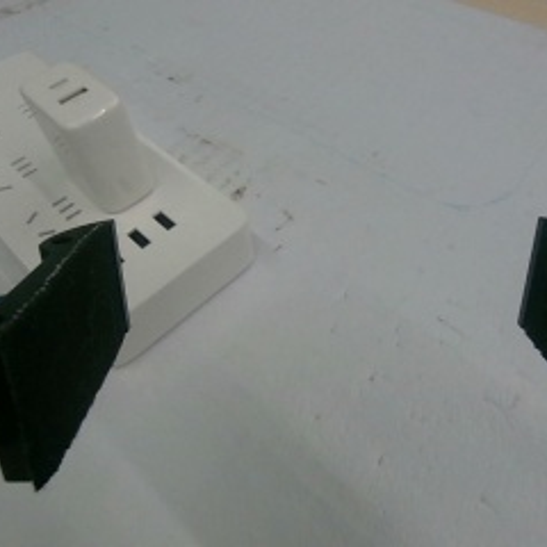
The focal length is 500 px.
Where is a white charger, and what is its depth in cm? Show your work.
Location: (78, 108)
Edge pixels: (53, 67), (132, 203)
Size in the image = √((132 - 53)² + (203 - 67)²) = 157 px
Physical size ≈ 6.4 cm
Depth = focal length × physical size / size in the image = 500 × 6.4 / 157 = 20.4 cm
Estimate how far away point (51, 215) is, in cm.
22.7
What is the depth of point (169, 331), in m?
0.223
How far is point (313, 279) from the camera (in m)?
0.237
